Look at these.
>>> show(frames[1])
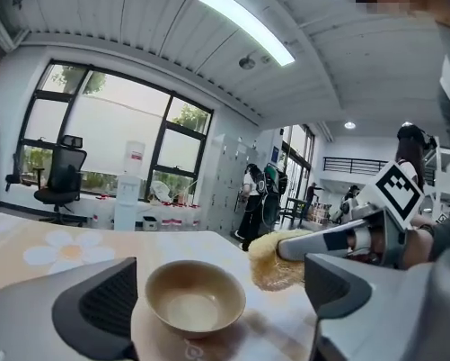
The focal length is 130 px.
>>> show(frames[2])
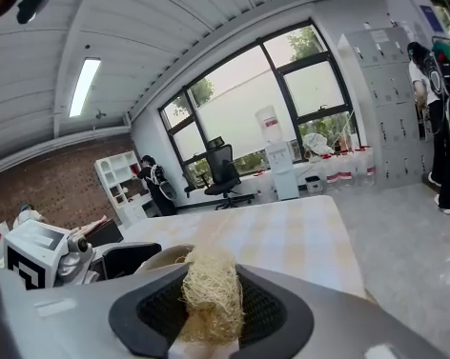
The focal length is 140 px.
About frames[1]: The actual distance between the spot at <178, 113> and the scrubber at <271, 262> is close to 2.99 metres.
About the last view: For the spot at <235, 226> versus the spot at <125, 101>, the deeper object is the spot at <125, 101>.
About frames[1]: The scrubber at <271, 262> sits 0.14 metres from the camera.
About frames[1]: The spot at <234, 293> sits 0.14 metres from the camera.
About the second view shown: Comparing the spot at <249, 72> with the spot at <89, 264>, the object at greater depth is the spot at <249, 72>.
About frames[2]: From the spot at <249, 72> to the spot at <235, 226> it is 2.79 metres.
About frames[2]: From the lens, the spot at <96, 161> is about 2.49 metres away.
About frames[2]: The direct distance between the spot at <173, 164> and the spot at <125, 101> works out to 1.85 metres.
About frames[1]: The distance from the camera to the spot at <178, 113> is 2.57 metres.
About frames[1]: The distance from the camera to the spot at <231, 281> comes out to 0.16 metres.
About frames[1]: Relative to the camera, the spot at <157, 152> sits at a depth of 2.36 metres.
